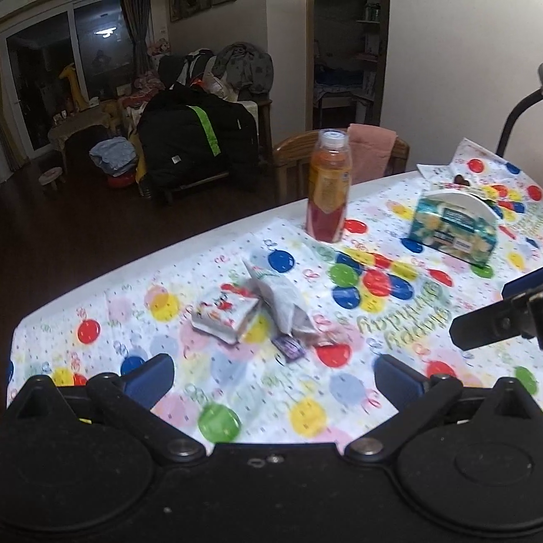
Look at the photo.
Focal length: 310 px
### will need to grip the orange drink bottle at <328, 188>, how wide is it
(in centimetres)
It measures about 6.4 centimetres.

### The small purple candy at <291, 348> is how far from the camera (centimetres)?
38.3 centimetres from the camera.

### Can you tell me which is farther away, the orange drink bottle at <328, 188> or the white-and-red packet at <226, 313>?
Farther: the orange drink bottle

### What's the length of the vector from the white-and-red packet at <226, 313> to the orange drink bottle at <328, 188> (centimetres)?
About 24.3 centimetres.

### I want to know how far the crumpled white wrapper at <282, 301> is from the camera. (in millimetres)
Depth: 371 millimetres.

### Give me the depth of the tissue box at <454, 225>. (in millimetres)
464 millimetres from the camera.

